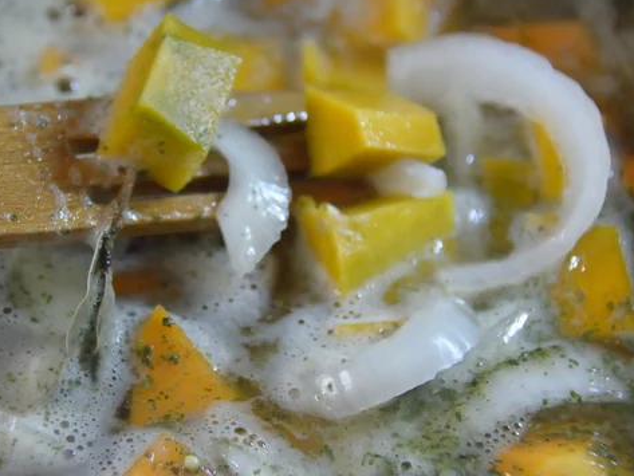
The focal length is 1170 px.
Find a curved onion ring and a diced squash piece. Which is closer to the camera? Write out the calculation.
Curved onion ring: at (532, 98), depth ≈ 31.8 cm
Diced squash piece: at (170, 103), depth ≈ 28.2 cm
Depths: 28.2 < 31.8
Answer: diced squash piece
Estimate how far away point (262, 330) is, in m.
0.316
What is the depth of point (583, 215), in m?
0.309
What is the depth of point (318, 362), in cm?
30.2
